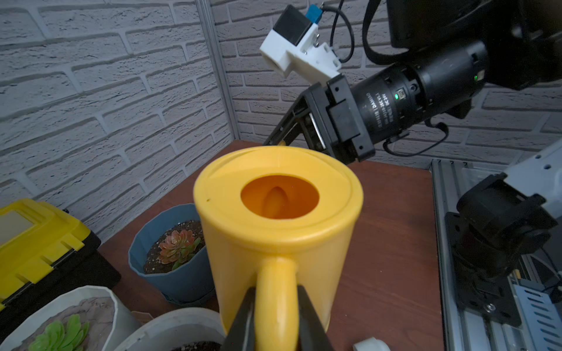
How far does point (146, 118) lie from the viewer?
573 millimetres

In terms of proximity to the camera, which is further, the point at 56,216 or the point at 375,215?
the point at 375,215

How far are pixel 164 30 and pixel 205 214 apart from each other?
714mm

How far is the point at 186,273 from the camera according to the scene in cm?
29.4

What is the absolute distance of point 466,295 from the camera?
310mm

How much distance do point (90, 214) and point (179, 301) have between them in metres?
0.36

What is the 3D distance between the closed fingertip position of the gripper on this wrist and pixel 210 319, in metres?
0.16

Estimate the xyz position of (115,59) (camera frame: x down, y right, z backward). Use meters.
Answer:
(-0.283, -0.399, -0.489)

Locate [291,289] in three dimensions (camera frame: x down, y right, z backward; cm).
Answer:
(3.5, 0.5, -6.9)

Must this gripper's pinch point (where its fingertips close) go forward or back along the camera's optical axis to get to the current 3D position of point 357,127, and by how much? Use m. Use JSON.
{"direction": "forward", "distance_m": 0.076}

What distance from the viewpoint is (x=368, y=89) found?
0.586 ft

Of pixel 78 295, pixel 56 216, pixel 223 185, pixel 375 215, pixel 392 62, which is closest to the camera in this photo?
pixel 223 185

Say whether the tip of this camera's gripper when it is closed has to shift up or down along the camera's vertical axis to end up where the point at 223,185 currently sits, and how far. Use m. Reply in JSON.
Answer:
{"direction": "up", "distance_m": 0.048}

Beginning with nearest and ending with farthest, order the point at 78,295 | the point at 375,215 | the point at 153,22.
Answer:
the point at 78,295 < the point at 375,215 < the point at 153,22

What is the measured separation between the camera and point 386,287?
343 mm

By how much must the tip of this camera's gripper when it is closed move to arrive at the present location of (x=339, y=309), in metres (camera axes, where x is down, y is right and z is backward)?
(0.148, 0.104, -0.229)

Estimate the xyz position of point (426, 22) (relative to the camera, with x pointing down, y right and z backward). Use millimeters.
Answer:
(-119, 119, -157)

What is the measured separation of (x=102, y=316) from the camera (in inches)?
10.12

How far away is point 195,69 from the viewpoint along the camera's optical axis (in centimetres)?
68.8

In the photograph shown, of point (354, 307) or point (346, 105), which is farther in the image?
point (354, 307)

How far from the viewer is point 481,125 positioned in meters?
0.50

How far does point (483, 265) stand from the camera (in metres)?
0.32

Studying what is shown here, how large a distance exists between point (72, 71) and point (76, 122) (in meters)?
0.10

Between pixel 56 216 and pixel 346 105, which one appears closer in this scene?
pixel 346 105

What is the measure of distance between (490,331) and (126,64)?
34.60 inches

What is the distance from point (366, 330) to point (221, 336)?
22.0 cm

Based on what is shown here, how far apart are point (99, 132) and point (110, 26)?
0.24 m
